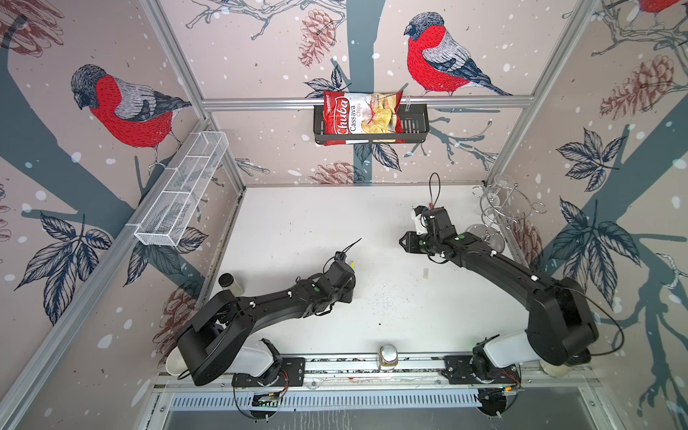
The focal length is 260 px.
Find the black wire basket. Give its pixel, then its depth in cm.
(416, 122), 96.3 cm
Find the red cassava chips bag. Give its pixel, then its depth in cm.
(349, 117), 89.8 cm
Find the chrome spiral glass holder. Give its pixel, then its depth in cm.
(503, 204), 116.2 cm
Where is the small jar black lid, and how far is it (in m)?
(226, 280), 0.844 m
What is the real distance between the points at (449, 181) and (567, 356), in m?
0.914
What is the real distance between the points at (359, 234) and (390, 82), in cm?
57.9
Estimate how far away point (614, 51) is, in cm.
66.8
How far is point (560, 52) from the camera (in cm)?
80.9
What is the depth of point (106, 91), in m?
0.612
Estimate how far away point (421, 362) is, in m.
0.772
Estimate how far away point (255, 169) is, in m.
1.206
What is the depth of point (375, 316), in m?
0.853
